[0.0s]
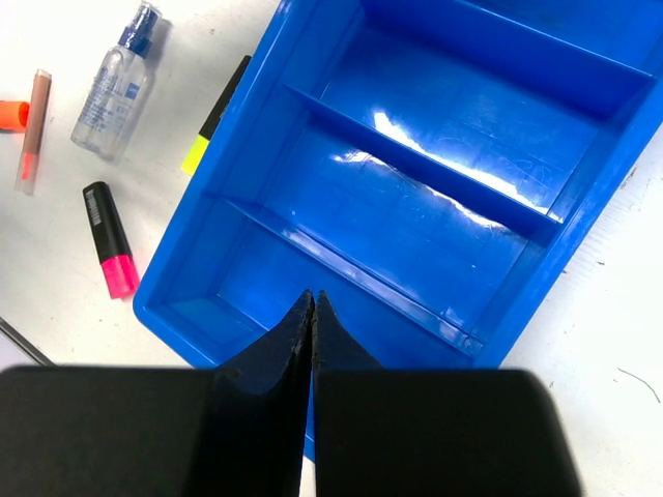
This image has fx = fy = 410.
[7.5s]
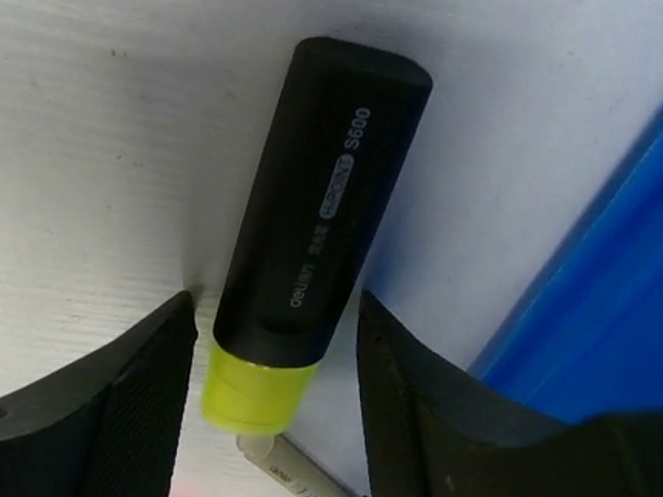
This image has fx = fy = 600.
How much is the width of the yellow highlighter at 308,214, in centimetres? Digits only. 2.5
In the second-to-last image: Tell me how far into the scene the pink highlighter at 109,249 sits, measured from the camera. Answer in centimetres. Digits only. 35.1
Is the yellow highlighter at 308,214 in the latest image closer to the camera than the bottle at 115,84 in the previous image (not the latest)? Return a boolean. True
